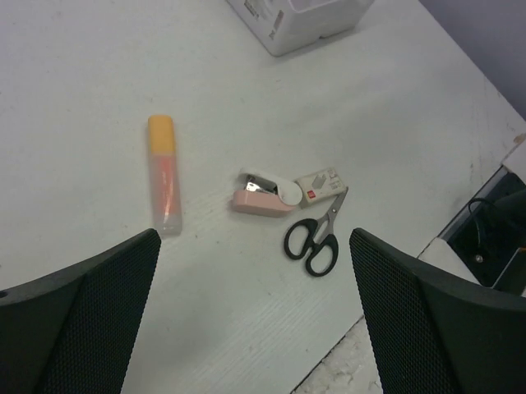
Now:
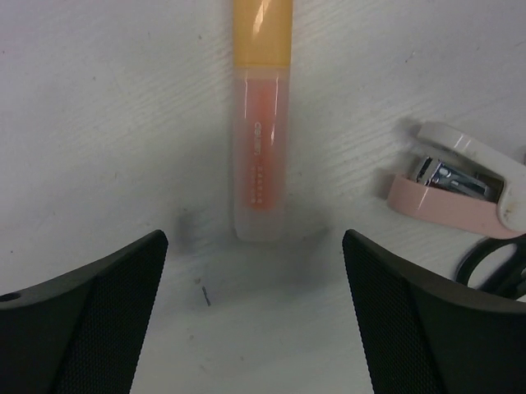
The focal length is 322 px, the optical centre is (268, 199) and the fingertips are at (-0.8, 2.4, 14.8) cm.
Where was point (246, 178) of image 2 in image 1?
[160, 198]
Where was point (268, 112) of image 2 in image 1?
[168, 169]
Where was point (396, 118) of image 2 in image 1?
[228, 174]
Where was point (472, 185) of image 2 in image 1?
[265, 188]
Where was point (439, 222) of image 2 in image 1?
[257, 206]
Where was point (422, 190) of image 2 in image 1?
[245, 192]
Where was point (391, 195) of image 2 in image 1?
[234, 202]
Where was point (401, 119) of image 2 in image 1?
[231, 175]
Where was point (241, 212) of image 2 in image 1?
[158, 218]
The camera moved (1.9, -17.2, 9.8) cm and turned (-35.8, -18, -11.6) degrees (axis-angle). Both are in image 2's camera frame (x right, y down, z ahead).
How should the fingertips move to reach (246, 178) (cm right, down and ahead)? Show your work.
Same point in image 1: (160, 198)
Lens distortion: small
Without the rotation = (160, 198) rotated by (35.8, 18, 11.6) degrees = (281, -45)
Shift in y = -45 - 178 = -223 px
Pixels from centre = -45 - 199 = -244 px
Depth = (focal length * move down - pixels from centre * move ahead) / shift = (322 * (-17.2) - (-244) * 9.8) / (-223) = (-5538.4 - (-2391.2)) / (-223) = -3147.2 / (-223) = 14.1 cm
Right of the camera = (x - centre x) * depth / focal length = (246 - 268) * 14.1 / 322 = -1.0 cm
Down from the camera = (y - centre y) * depth / focal length = (178 - 199) * 14.1 / 322 = -0.9 cm
Offset = (right, down, depth) - fingertips = (-1.0, -0.9, 14.1) - (-0.8, 2.4, 14.8) = (-0.2, -3.3, -0.7) cm
Between the fingers? no
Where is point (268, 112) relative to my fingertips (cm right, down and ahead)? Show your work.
Same point in image 1: (168, 169)
Lens distortion: small
Without the rotation = (168, 169) rotated by (35.8, 18, 11.6) degrees = (295, -90)
Shift in y = -90 - 112 = -202 px
Pixels from centre = -90 - 199 = -289 px
Depth = (focal length * move down - pixels from centre * move ahead) / shift = (322 * (-17.2) - (-289) * 9.8) / (-202) = (-5538.4 - (-2832.2)) / (-202) = -2706.2 / (-202) = 13.4 cm
Right of the camera = (x - centre x) * depth / focal length = (268 - 268) * 13.4 / 322 = 0.0 cm
Down from the camera = (y - centre y) * depth / focal length = (112 - 199) * 13.4 / 322 = -3.6 cm
Offset = (right, down, depth) - fingertips = (0.0, -3.6, 13.4) - (-0.8, 2.4, 14.8) = (0.8, -6.0, -1.4) cm
Between the fingers? no
